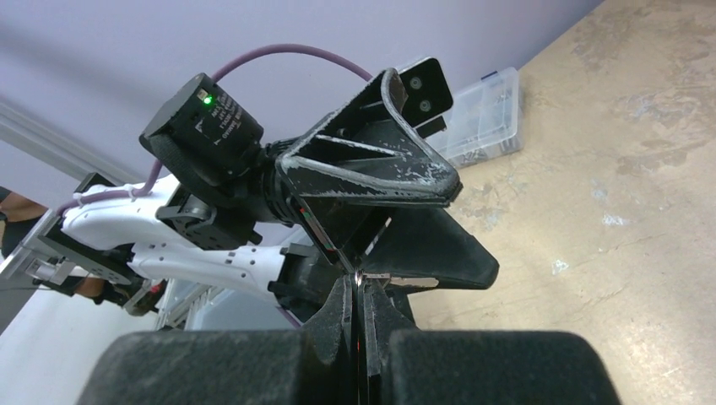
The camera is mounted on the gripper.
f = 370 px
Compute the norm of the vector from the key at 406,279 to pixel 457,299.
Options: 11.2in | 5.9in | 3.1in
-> 11.2in
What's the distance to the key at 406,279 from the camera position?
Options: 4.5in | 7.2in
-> 7.2in
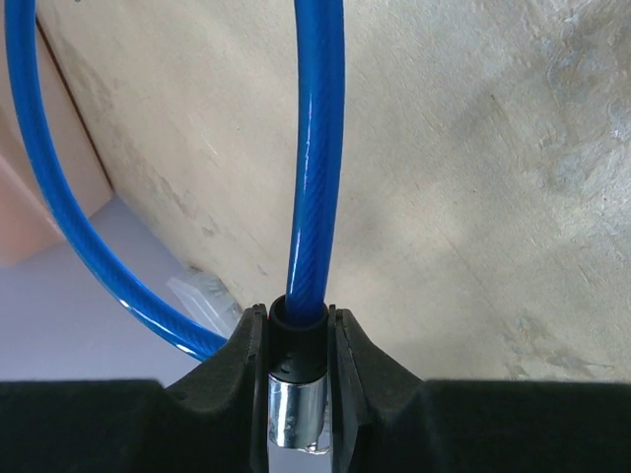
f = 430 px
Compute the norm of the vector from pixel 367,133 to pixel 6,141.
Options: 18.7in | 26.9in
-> 18.7in
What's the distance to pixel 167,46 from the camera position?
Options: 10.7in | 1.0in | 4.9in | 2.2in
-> 10.7in
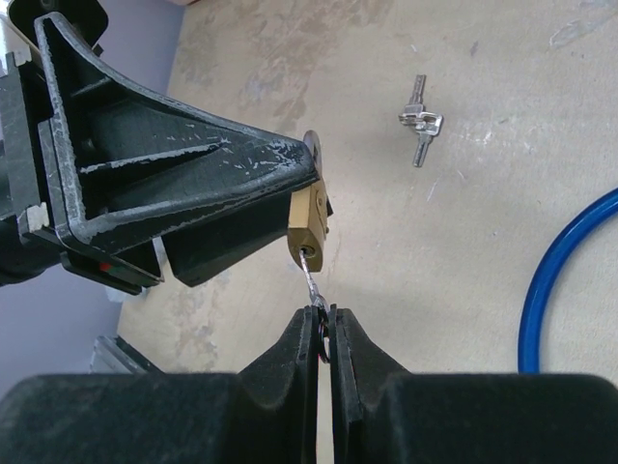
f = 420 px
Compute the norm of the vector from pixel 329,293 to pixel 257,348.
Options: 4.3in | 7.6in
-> 4.3in
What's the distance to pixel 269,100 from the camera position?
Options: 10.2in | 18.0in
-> 18.0in
